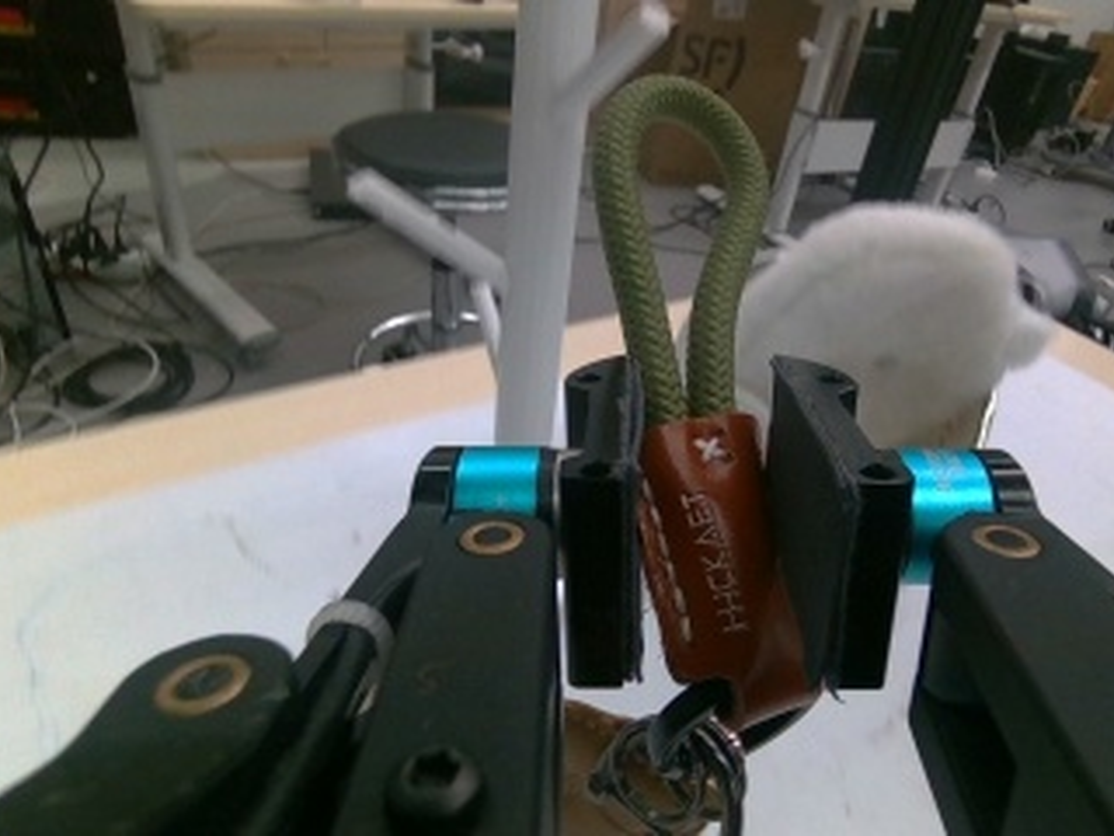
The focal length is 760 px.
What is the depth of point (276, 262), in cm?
178.6
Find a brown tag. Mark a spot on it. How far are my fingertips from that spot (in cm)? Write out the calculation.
Where the fingertips would meet: at (701, 468), depth ≈ 11.4 cm
Brown tag: at (725, 618), depth ≈ 10.0 cm
Ahead = object depth - fingertip depth = 10.0 - 11.4 = -1.4 cm
Right of the fingertips ≈ 0.2 cm
Down from the fingertips ≈ 1.9 cm
Distance = sqrt(ahead^2 + right^2 + down^2) = sqrt((-1.4)^2 + 0.2^2 + 1.9^2) = 2.4 cm
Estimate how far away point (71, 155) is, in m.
2.080
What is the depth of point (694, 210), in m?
2.526
